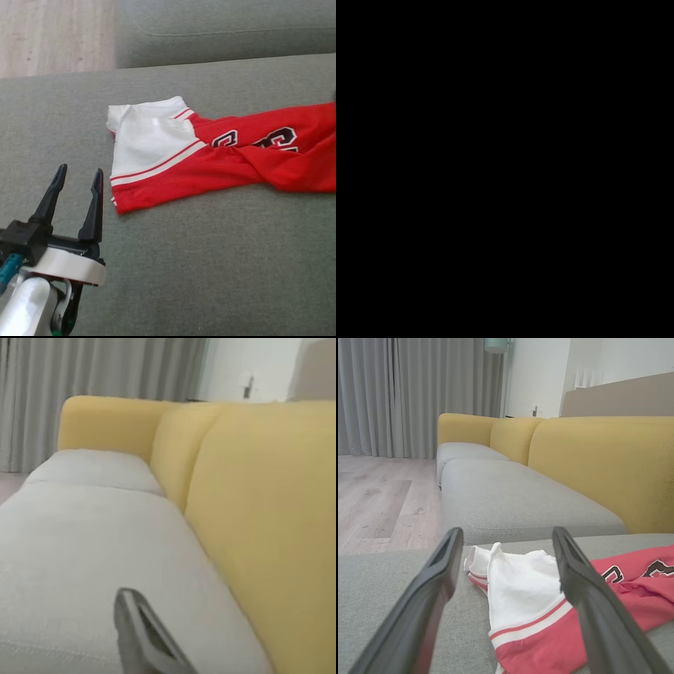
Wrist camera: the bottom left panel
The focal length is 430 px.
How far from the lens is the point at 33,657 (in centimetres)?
50.9

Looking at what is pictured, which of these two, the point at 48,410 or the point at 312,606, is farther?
the point at 48,410

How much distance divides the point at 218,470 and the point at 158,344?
245.0cm

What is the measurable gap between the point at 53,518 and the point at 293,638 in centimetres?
57.4

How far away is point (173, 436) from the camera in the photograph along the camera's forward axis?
2.016 metres

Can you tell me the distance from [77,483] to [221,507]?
23.42 inches

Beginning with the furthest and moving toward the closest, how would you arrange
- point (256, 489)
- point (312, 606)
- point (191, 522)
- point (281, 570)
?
1. point (191, 522)
2. point (256, 489)
3. point (281, 570)
4. point (312, 606)

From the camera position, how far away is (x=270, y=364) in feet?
6.541

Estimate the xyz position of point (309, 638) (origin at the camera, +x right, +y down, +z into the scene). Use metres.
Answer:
(0.176, 0.171, 0.604)

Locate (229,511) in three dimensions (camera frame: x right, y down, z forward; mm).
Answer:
(132, 16, 1069)

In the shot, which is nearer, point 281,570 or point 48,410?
point 281,570

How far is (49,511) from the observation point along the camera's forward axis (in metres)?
1.050

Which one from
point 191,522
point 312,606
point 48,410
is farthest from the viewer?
point 48,410

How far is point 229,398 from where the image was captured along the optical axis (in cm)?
254.4

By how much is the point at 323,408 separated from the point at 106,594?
537 mm

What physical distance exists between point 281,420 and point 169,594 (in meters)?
0.453

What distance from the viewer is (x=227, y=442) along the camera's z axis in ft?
4.135

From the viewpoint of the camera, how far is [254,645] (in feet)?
2.131

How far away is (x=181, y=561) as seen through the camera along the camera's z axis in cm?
88.9

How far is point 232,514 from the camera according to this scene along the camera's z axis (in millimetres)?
1035

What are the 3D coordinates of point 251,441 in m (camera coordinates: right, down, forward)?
(0.170, -0.136, 1.061)

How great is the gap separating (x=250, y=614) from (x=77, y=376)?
3002 millimetres

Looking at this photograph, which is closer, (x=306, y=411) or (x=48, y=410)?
(x=306, y=411)
